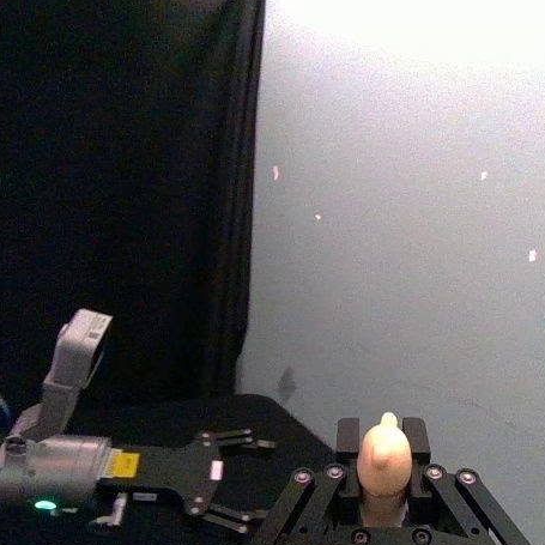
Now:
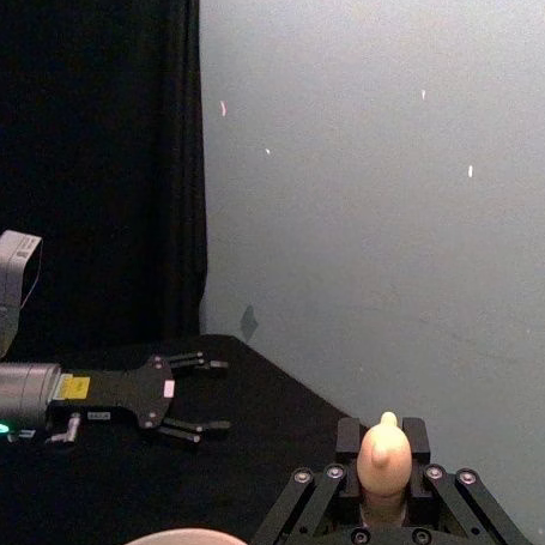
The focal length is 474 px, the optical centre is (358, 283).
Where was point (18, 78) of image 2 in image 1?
[88, 143]
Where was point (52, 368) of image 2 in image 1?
[103, 442]
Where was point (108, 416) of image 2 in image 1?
[154, 497]
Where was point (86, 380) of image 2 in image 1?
[135, 457]
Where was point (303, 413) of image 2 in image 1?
hidden
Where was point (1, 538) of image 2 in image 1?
out of view
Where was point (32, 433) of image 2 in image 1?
[75, 510]
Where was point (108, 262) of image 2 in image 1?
[152, 317]
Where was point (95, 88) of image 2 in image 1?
[156, 151]
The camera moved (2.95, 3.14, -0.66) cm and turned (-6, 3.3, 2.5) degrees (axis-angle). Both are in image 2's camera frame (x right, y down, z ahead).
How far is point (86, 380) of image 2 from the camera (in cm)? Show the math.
Same point in image 1: (135, 457)
Lens distortion: small
With the camera's turn undone = (135, 457) rotated by (6, -3.3, -2.5) degrees = (116, 417)
Parallax in y = 417 - 380 = 37 px
Pixels from centre = 417 - 283 = 134 px
Depth = (focal length * move down - pixels from centre * move ahead) / parallax = (474 * 3.14 - 134 * (-0.66)) / 37 = (1488.36 - (-88.44)) / 37 = 1576.8 / 37 = 42.6 cm
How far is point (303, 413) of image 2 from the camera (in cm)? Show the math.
Same point in image 1: hidden, so can't triangulate
Depth: about 68.2 cm
